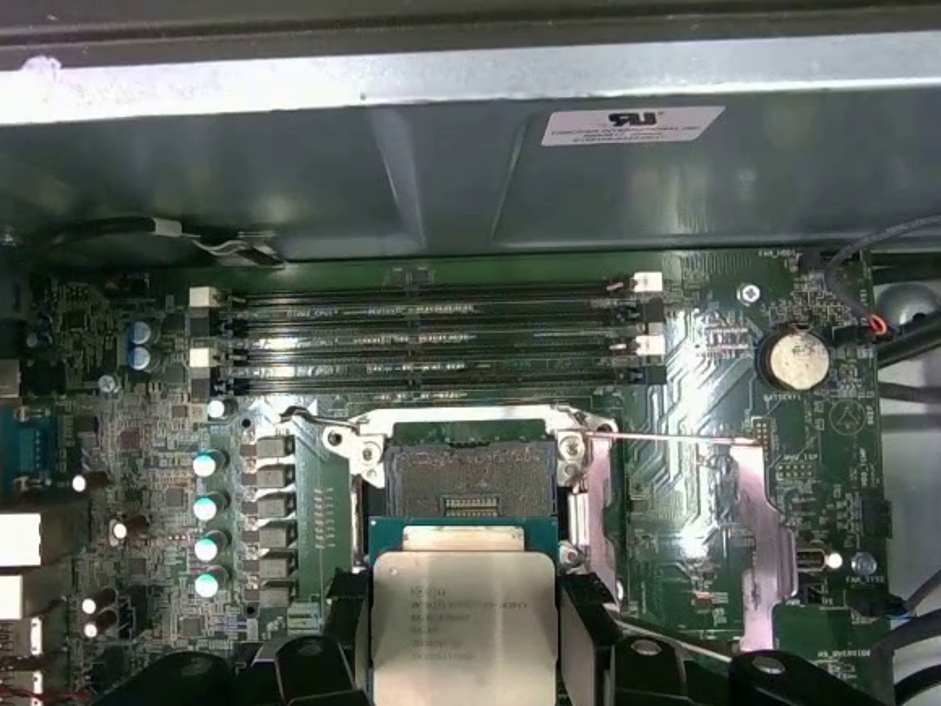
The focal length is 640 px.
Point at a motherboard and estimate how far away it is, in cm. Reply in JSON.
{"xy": [231, 417], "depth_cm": 23.0}
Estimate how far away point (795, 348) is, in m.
0.218
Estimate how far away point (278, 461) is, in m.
0.228
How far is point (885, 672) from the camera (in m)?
0.214
